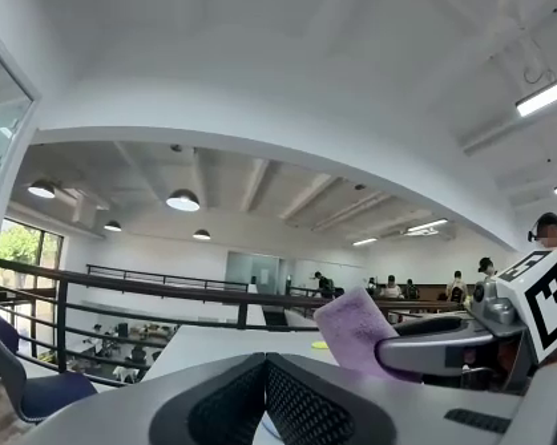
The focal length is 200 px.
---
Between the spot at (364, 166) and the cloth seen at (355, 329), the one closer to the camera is the cloth seen at (355, 329).
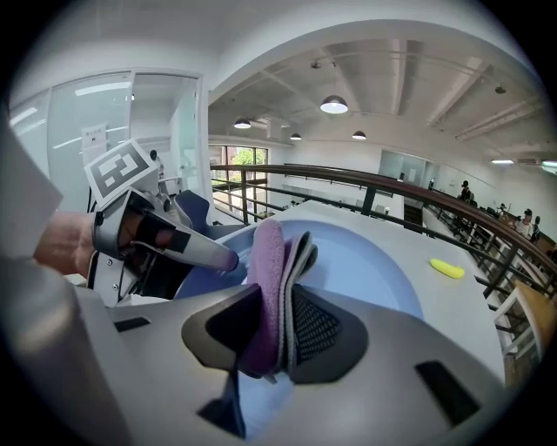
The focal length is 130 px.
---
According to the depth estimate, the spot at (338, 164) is 563 centimeters from the camera.
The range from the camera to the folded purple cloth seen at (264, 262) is 11 centimeters.
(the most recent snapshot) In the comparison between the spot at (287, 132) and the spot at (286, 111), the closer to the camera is the spot at (286, 111).
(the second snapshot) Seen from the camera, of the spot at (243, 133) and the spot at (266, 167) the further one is the spot at (243, 133).
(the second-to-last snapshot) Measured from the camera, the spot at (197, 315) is 545 centimeters away.
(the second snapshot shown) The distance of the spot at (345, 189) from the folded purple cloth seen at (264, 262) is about 653 centimeters.
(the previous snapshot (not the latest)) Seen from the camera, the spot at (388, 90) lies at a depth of 241 centimeters.
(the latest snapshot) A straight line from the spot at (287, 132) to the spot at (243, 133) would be 224 centimeters long.
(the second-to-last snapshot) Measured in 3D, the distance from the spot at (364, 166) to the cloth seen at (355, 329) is 206 centimeters.
